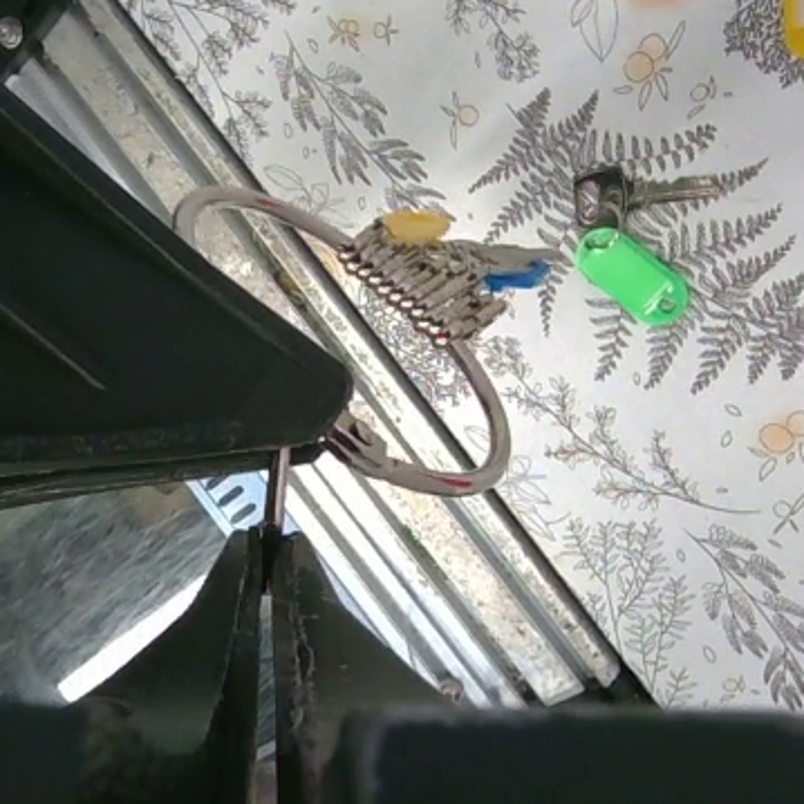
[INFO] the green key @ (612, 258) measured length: 5 centimetres.
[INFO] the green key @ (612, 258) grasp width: 2 centimetres.
